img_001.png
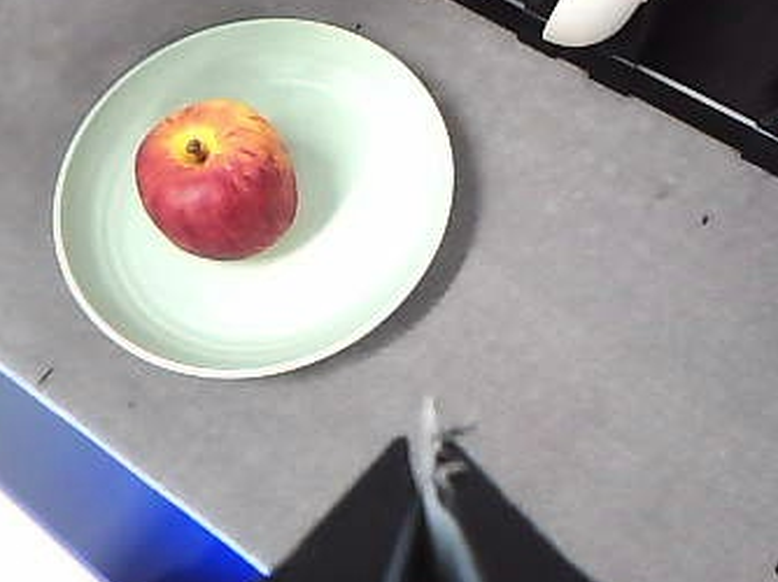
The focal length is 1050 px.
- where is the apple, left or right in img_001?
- left
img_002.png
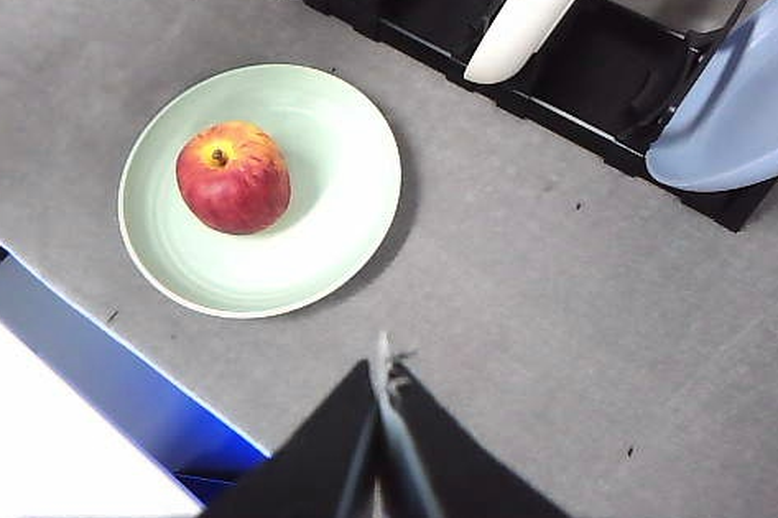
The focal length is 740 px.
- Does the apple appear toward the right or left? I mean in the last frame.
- left
